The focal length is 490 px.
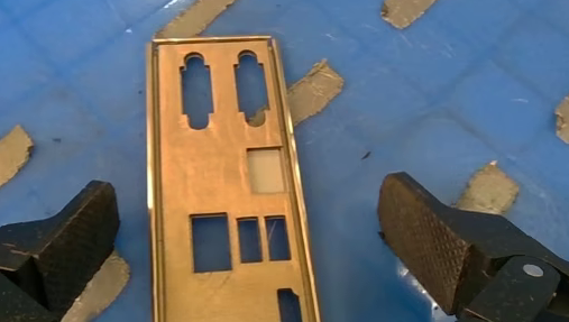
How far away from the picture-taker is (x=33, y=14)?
21.7cm

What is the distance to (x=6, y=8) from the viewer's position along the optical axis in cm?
21.7

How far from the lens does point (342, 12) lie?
245 mm

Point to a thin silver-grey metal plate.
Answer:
(236, 218)

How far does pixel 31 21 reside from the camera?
0.21m

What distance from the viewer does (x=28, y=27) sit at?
213mm
